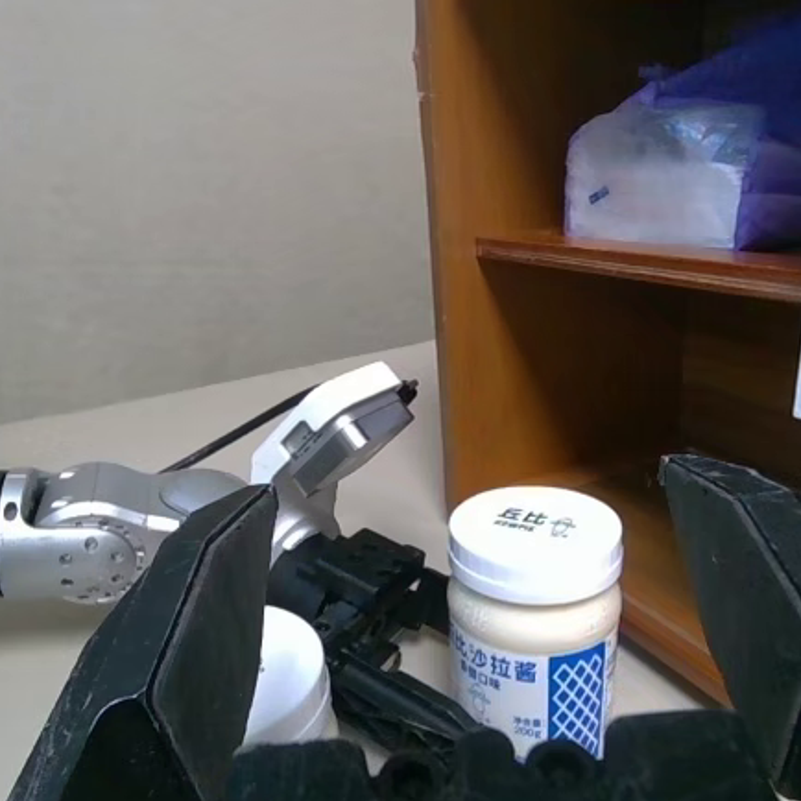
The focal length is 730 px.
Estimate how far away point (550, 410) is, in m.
0.417
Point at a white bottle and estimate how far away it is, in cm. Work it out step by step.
Pixel: (532, 549)
Edge pixels: (451, 622), (617, 622)
Size in pixels = 617 − 451 = 166 px
Physical size ≈ 5.1 cm
Depth = focal length × physical size / size in pixels = 730 × 5.1 / 166 = 22.4 cm
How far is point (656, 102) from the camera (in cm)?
28.2
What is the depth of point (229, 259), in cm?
100.8
